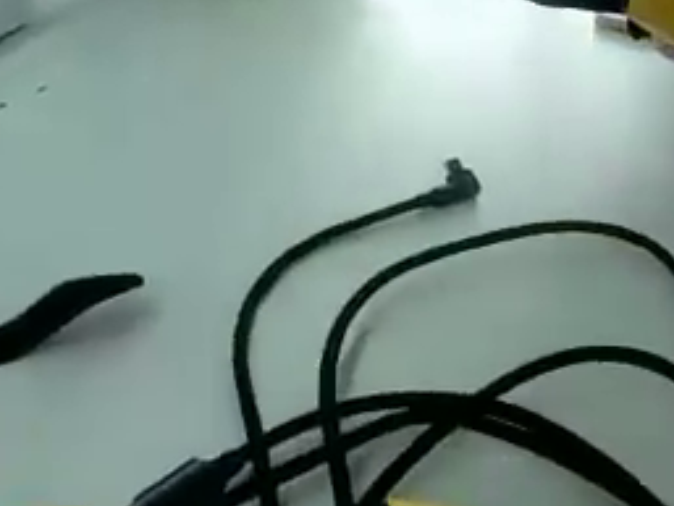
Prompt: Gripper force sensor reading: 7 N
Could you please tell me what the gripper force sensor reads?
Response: The gripper force sensor reads 7 N.

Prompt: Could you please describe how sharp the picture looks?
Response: Rather soft and slightly blurry.

Prompt: For this image, is the surface at (169,389) less than 9cm away from the camera?
Response: No

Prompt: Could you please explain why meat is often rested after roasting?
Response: Resting lets the juices settle back into the meat, so it stays moist when it's carved.

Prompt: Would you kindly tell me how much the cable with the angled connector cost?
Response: I can't tell its price from a photo.

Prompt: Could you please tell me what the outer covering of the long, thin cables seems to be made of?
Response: It seems to be made of black rubber or plastic.

Prompt: Which one is less deep in the scene, the broad white table near (166,127) or the surface at (292,237)?
Response: surface at (292,237)

